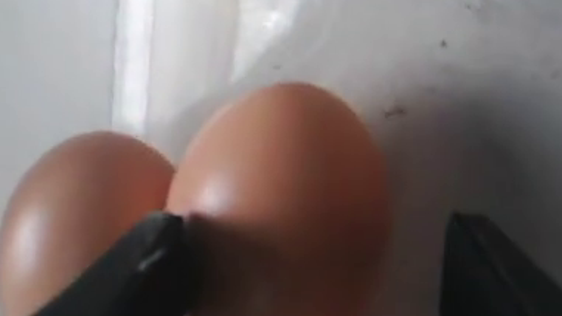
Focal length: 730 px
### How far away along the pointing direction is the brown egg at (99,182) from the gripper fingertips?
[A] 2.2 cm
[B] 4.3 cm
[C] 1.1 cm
[A]

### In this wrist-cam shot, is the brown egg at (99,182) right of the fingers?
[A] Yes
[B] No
[B]

